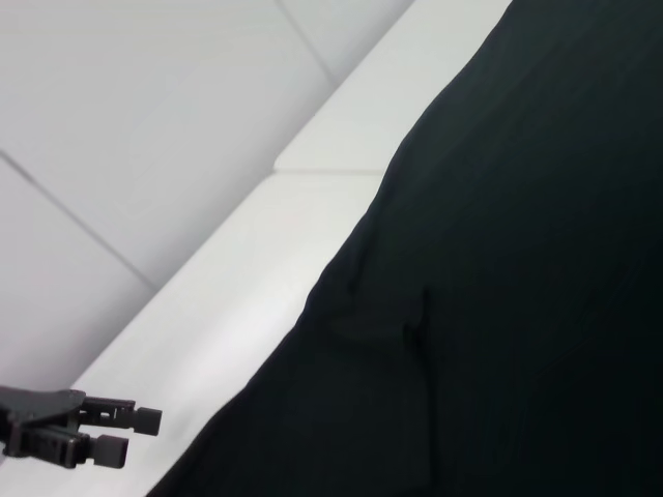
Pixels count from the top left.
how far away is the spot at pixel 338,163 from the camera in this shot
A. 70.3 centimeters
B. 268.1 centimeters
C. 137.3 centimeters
A. 70.3 centimeters
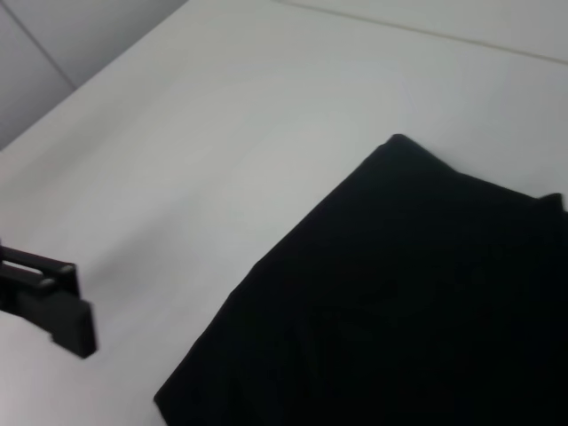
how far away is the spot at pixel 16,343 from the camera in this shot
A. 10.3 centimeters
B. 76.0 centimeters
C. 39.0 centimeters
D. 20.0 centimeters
C. 39.0 centimeters
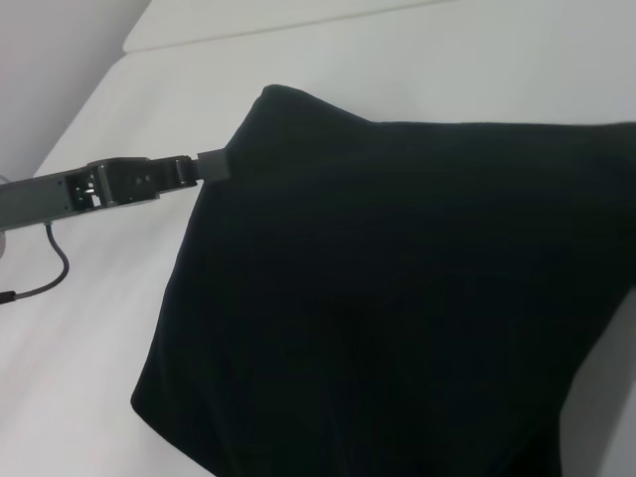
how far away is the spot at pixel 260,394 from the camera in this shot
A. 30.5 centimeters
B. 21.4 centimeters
A. 30.5 centimeters
